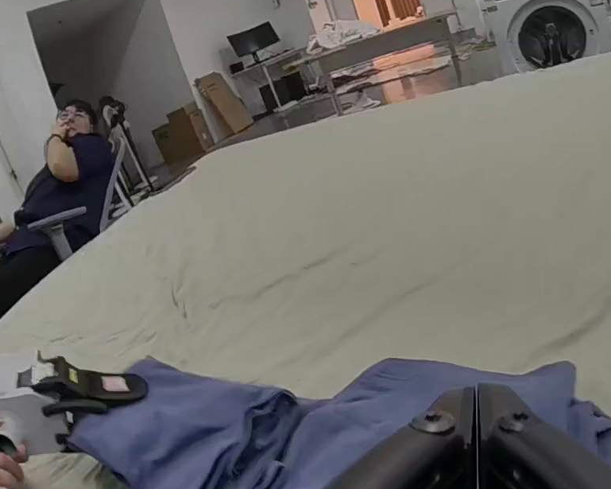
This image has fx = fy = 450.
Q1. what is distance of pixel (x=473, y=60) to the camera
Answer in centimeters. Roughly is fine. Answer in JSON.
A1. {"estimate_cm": 509}

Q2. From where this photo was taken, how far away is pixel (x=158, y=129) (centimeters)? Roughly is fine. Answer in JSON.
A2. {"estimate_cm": 625}

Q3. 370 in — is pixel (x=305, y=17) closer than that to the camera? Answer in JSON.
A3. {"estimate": true}

